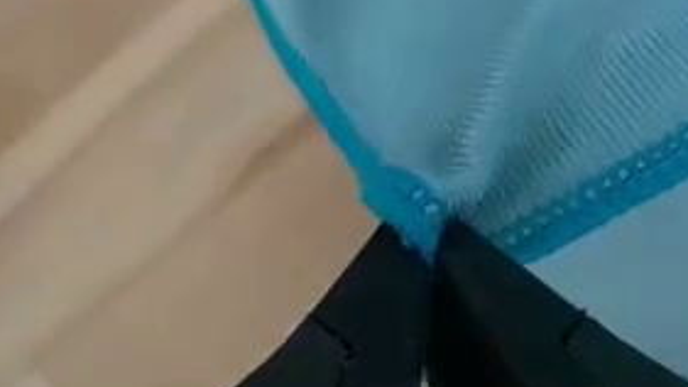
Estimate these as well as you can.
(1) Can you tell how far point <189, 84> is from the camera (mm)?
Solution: ~198 mm.
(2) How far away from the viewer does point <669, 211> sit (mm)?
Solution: ~185 mm.
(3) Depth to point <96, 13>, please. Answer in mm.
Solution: ~199 mm.
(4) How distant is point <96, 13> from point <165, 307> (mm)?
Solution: ~77 mm.
